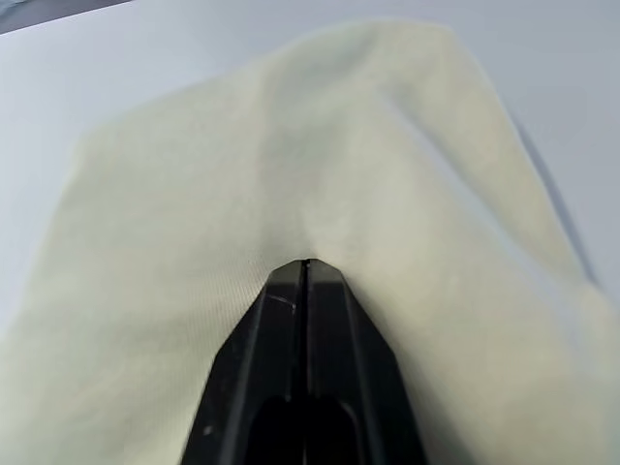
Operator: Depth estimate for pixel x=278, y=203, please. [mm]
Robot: Around 100 mm
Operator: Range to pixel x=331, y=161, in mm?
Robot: Around 110 mm
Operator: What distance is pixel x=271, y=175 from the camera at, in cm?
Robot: Around 10.4 cm
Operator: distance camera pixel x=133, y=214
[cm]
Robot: Around 10.8 cm
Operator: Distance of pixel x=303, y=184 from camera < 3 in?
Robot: No
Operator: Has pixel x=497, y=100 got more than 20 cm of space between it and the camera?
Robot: No
